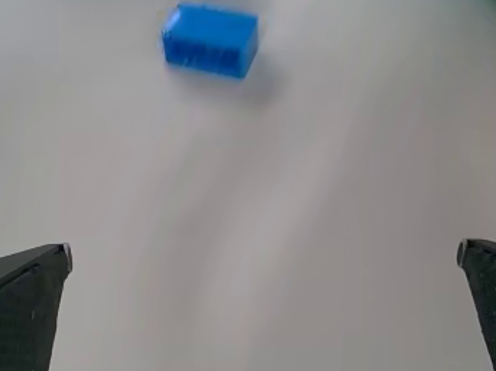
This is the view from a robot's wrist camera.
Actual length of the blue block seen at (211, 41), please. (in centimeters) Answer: 3.6 centimeters.
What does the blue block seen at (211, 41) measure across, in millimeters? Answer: 24 millimeters.
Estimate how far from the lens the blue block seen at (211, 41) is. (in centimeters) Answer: 21.2 centimeters.
